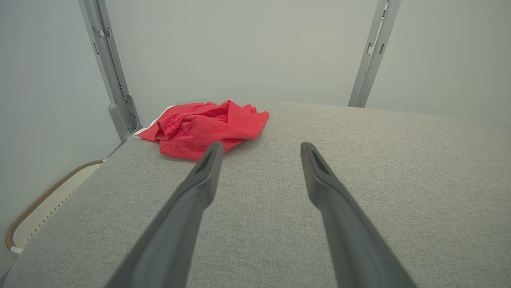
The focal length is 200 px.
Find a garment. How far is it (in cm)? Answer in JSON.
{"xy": [196, 124], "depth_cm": 28.0}
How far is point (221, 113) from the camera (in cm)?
33.9
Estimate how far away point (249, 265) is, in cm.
19.0
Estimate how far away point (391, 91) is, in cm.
78.5
